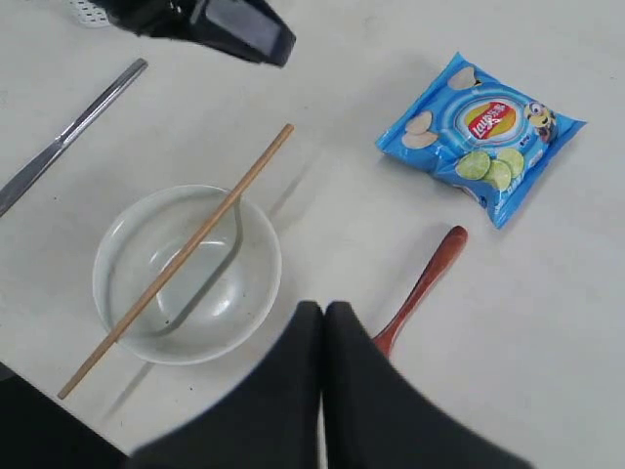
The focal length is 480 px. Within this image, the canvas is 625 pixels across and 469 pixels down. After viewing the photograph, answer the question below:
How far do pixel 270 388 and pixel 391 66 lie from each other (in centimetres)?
42.9

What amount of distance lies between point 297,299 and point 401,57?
25.6 cm

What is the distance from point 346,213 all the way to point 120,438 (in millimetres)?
234

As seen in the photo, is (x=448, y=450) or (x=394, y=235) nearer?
(x=448, y=450)

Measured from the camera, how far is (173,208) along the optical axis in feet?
1.184

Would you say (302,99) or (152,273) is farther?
(302,99)

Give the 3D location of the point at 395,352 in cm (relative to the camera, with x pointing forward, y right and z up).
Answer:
(35.9, 6.3, -10.2)

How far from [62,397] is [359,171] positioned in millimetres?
272

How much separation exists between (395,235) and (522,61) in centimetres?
22.3

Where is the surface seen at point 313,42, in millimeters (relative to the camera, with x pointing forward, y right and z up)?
(473, 2, 169)

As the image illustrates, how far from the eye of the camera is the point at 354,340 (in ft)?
0.311

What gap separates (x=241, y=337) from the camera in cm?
31.0

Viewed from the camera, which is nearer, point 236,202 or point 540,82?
point 236,202

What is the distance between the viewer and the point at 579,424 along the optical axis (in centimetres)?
34.1

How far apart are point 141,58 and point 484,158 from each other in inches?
12.86

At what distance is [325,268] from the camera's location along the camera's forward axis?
0.384 metres

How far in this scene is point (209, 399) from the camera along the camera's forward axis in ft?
1.136

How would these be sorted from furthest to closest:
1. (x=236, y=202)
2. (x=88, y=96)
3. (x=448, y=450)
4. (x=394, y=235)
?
(x=88, y=96), (x=394, y=235), (x=236, y=202), (x=448, y=450)

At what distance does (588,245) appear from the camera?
392mm

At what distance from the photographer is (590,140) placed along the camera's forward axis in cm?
43.1

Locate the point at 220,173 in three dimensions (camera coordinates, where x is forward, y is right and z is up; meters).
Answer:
(0.417, -0.079, 0.036)

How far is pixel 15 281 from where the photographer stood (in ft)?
1.245

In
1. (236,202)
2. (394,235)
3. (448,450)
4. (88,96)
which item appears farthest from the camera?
(88,96)
